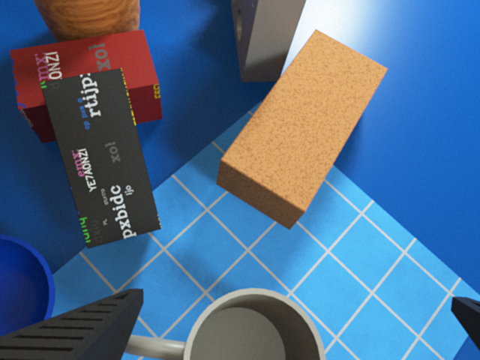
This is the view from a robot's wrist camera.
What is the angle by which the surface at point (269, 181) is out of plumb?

~90°

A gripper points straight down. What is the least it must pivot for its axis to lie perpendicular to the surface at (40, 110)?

~90°

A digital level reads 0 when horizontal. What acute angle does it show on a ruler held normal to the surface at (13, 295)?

~90°

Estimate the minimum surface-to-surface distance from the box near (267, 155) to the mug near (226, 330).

~6.5 centimeters

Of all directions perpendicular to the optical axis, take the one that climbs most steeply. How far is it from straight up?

~67°

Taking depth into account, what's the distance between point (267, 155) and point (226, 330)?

~12.6 centimeters

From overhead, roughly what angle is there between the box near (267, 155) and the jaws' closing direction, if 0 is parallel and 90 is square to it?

~60°

